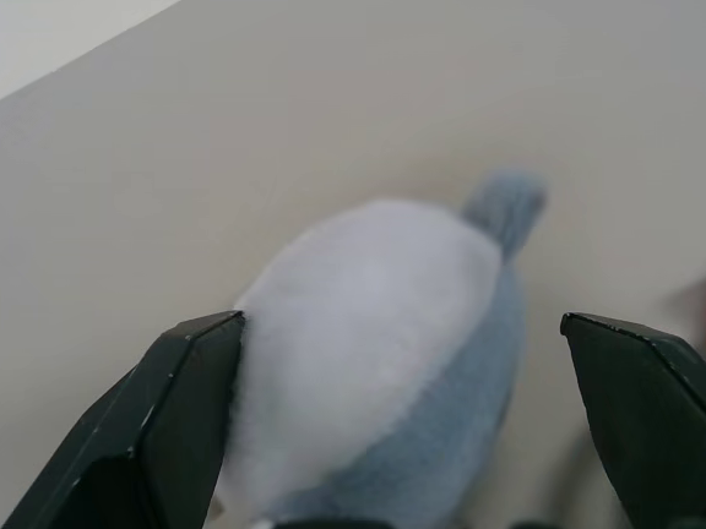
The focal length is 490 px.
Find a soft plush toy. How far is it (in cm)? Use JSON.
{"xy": [384, 339], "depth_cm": 9.0}
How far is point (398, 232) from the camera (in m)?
0.11
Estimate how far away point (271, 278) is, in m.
0.10
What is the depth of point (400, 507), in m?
0.08
